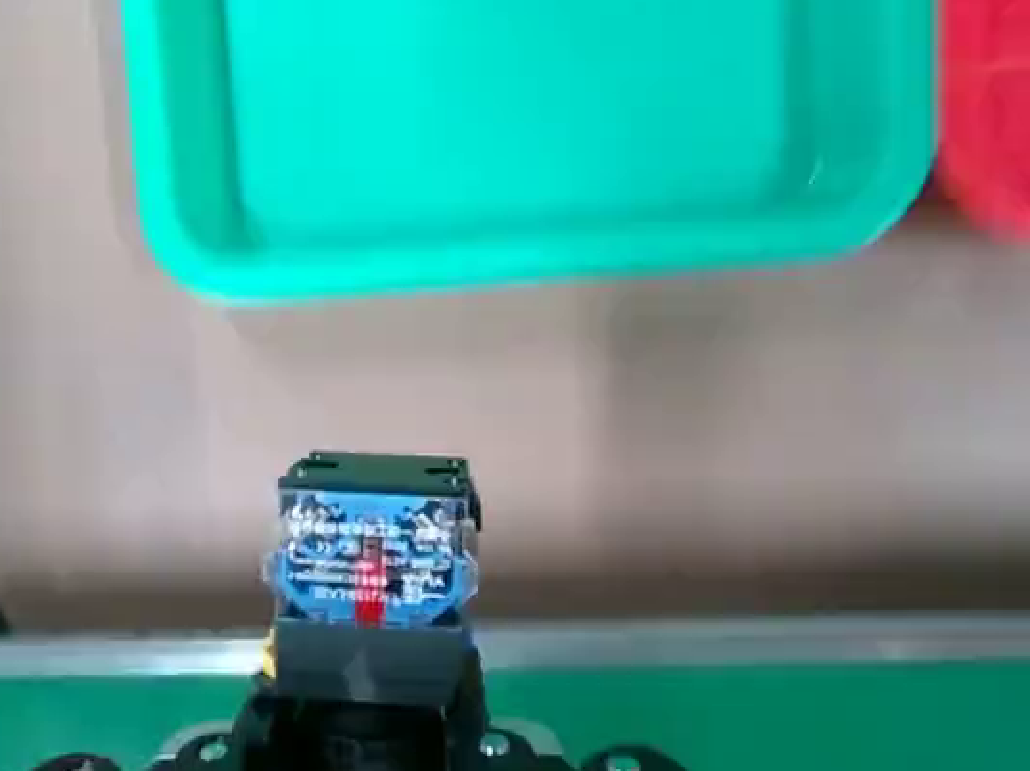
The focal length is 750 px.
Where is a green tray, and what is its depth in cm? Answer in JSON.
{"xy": [359, 125], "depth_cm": 28.1}
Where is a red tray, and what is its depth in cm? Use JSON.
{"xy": [984, 137], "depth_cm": 24.7}
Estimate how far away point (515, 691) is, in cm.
22.1
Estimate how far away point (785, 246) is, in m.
0.237
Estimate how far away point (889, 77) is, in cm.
23.4
